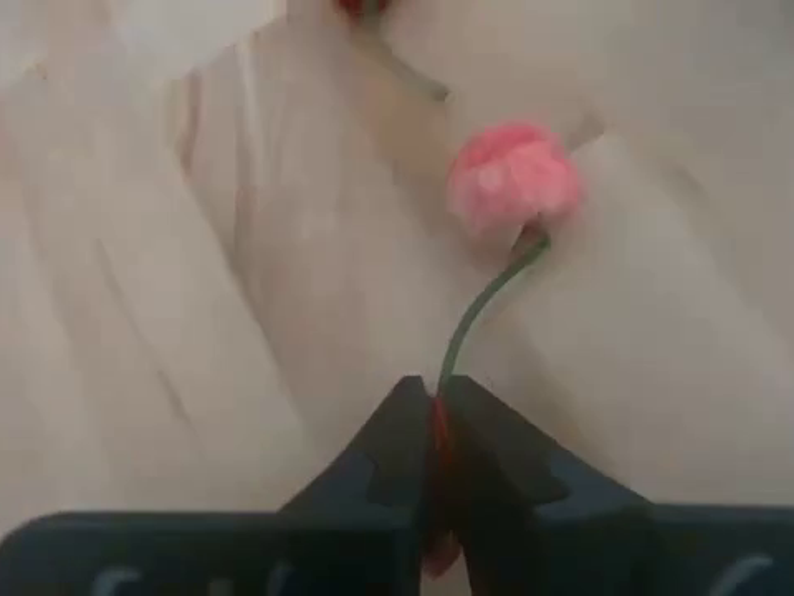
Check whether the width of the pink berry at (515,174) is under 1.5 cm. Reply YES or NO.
NO
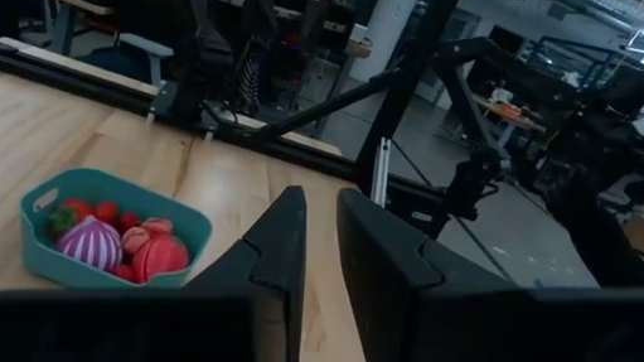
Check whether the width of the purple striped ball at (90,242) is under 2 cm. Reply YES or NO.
NO
